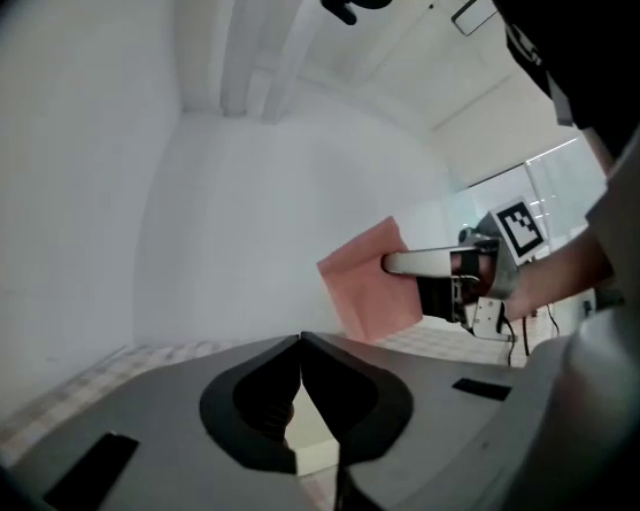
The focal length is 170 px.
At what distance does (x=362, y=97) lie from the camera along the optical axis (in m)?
1.280

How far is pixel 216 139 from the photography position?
0.667 m

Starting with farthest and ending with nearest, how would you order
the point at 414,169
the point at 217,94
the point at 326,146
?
the point at 414,169, the point at 326,146, the point at 217,94

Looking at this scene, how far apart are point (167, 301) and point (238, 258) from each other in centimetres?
34.0

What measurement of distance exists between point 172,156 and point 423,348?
1.334 metres

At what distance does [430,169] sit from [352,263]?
2037 mm

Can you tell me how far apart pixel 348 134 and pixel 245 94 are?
2.455 ft

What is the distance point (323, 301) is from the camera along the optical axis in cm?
81.8

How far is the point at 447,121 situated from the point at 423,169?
1223 millimetres

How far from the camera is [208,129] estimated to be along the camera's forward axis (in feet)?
2.131

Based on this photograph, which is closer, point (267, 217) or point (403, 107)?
point (267, 217)

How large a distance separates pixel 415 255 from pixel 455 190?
248.2cm

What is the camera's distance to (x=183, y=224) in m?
0.584

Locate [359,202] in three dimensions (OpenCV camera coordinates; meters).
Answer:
(0.238, -0.316, 1.006)

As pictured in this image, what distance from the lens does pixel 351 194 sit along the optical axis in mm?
985

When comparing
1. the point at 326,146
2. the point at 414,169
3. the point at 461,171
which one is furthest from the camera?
the point at 461,171

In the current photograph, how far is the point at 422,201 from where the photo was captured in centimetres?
136.0

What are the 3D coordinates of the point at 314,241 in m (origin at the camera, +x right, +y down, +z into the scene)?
(-0.028, -0.067, 0.836)

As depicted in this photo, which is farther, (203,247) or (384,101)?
(384,101)

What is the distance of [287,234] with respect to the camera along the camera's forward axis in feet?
2.564

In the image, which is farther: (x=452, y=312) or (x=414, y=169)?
(x=414, y=169)

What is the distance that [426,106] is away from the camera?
1.509 metres

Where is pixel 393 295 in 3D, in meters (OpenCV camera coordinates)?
(0.083, 0.045, 0.187)
